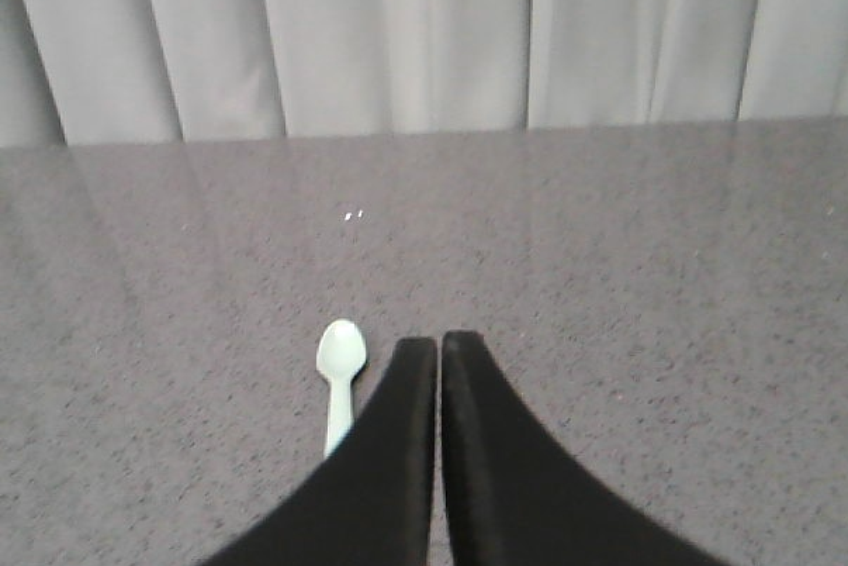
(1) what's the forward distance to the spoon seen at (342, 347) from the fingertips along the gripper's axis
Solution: 29.8 centimetres
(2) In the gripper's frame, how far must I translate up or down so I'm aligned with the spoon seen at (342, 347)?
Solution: Down: 18.8 centimetres
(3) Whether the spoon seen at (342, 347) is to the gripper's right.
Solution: Nope
